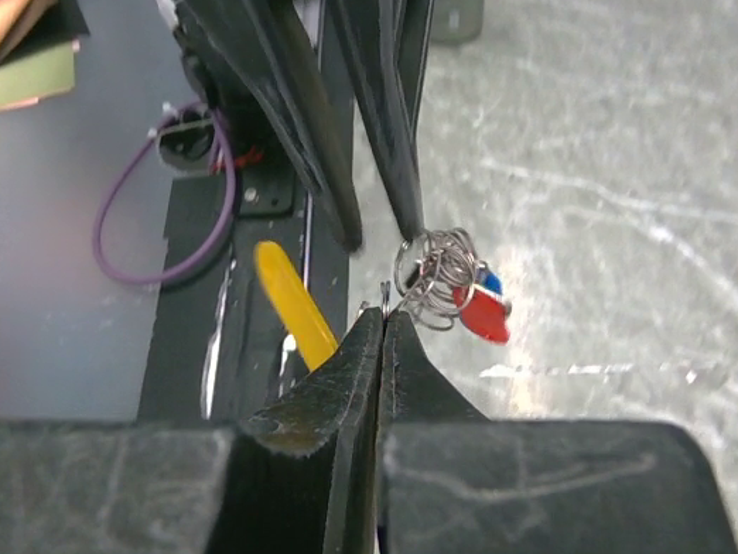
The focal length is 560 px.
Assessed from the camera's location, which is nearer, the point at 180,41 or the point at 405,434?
the point at 405,434

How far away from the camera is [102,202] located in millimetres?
521

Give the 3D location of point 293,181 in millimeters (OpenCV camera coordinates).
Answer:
(-68, -86, 503)

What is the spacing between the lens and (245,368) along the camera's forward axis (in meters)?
0.437

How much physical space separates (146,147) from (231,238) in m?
0.143

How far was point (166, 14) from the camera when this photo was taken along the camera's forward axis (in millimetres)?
415

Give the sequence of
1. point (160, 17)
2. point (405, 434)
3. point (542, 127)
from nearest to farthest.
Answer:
1. point (405, 434)
2. point (542, 127)
3. point (160, 17)

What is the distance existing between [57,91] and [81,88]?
0.080 ft

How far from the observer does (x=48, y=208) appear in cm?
52.8

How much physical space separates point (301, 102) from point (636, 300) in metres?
0.382

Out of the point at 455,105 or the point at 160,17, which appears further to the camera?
the point at 160,17

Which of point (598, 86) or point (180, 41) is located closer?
point (180, 41)

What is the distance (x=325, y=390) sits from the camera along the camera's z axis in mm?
91

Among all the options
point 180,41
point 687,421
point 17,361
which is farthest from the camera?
point 17,361

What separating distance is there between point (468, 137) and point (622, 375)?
0.251m

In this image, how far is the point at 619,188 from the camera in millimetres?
470

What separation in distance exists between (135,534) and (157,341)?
17.76 inches

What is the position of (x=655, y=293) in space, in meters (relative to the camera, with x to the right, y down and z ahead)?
(0.226, 0.013, 0.425)

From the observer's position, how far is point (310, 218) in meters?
0.494

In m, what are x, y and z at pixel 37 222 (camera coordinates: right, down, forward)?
(-0.303, -0.050, 0.523)

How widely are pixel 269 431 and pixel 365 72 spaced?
0.076 m

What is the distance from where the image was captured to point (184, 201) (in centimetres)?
51.2

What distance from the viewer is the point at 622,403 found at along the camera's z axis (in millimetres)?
392
